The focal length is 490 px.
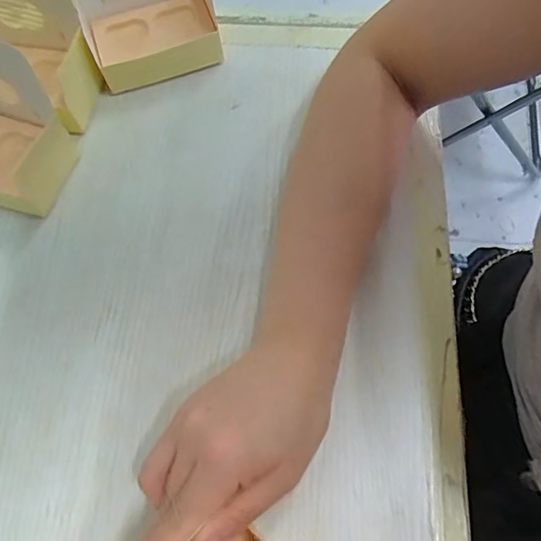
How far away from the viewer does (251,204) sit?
36.9 centimetres

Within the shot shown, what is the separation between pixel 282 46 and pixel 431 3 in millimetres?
158

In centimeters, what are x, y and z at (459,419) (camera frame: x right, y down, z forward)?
(11.8, 9.2, 31.9)

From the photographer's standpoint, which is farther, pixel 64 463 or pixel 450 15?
pixel 64 463

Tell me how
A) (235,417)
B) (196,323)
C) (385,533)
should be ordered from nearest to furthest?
(235,417)
(385,533)
(196,323)

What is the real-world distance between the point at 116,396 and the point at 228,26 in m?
0.315

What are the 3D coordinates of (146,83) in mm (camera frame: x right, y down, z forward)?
(-103, -154, 396)

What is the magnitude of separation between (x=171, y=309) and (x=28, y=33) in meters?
0.244

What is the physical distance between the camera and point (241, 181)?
14.71 inches

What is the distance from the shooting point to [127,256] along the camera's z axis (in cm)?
35.6

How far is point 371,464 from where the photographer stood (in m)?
0.312

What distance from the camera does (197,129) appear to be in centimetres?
39.0

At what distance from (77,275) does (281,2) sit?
0.963 ft

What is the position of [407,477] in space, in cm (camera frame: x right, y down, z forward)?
(8.2, 12.3, 30.8)

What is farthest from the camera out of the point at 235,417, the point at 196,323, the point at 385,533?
the point at 196,323

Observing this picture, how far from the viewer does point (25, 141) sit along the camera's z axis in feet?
1.172

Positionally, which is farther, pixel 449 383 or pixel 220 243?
pixel 220 243

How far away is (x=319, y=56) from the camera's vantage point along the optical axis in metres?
0.401

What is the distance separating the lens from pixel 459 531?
0.297 m

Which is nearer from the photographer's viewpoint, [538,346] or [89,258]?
[538,346]

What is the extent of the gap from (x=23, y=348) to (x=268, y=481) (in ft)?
0.645

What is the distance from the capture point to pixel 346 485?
1.015 feet

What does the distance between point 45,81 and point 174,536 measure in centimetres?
34.1
